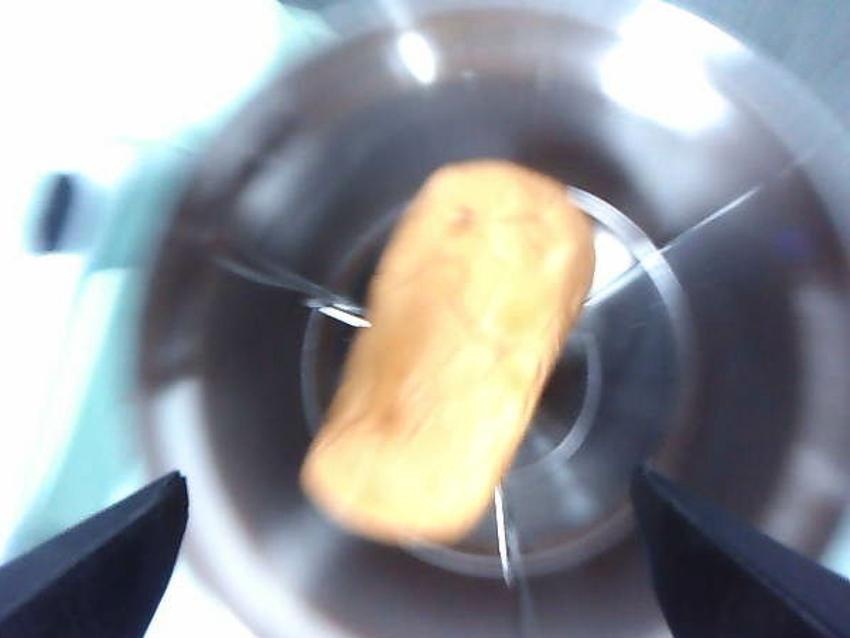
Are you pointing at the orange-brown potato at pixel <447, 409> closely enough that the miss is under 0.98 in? yes
